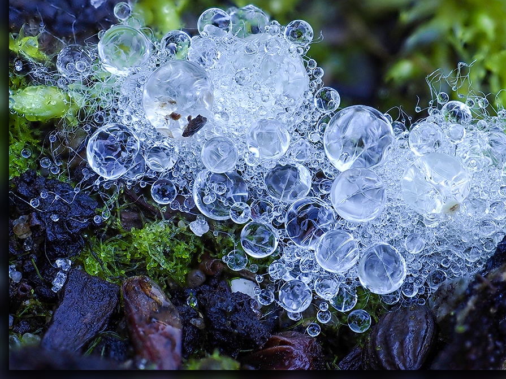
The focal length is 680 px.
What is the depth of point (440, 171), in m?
0.055
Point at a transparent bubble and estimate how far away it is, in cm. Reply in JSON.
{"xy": [177, 98], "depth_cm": 5.4}
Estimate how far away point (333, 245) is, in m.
0.055
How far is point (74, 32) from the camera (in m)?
0.066
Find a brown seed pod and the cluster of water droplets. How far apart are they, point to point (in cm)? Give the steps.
Brown seed pod: pixel (287, 353), depth ≈ 5.5 cm
Cluster of water droplets: pixel (303, 164), depth ≈ 6.0 cm
Gap across the image ≈ 1.5 cm
Depth gap = 6.0 - 5.5 = 0.5 cm
Distance = √(gap across the image² + depth gap²) = √(1.5² + 0.5²) = 1.6 cm
